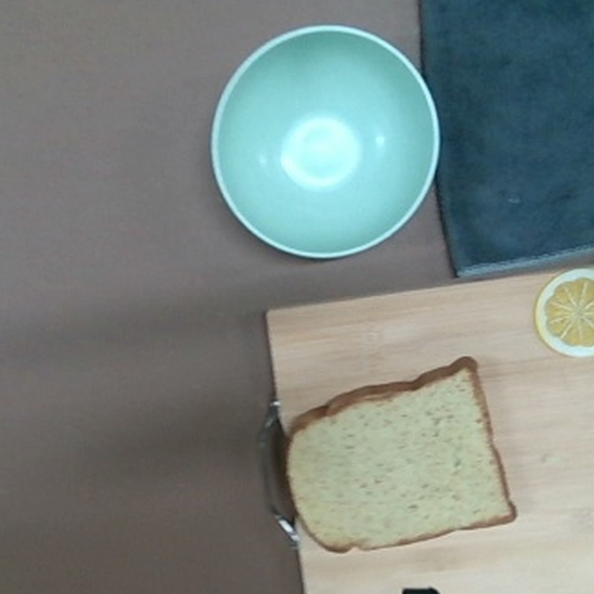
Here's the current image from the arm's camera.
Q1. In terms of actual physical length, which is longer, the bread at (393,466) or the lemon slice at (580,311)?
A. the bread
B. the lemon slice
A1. A

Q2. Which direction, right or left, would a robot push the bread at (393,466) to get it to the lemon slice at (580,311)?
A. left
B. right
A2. B

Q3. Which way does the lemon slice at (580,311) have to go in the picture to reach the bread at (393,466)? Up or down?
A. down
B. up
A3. A

